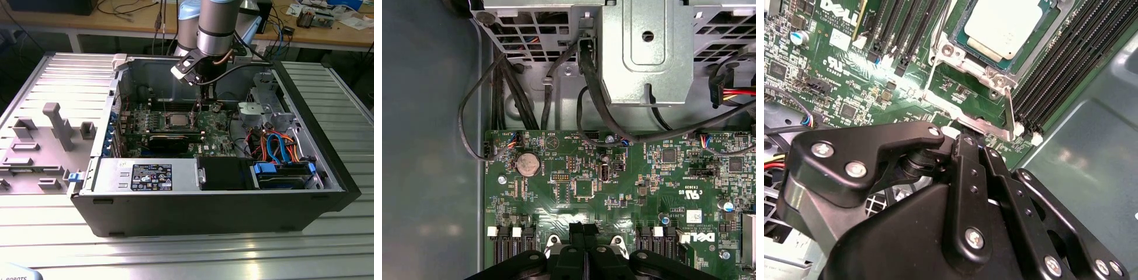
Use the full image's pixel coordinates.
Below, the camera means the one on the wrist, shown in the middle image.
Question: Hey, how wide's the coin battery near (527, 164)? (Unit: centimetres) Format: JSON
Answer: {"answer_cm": 2.1}

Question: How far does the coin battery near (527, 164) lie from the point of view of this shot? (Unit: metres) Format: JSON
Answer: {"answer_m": 0.198}

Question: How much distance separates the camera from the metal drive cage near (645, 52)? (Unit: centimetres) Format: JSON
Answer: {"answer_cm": 12.1}

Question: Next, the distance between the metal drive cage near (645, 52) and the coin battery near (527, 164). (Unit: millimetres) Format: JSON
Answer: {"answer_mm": 126}

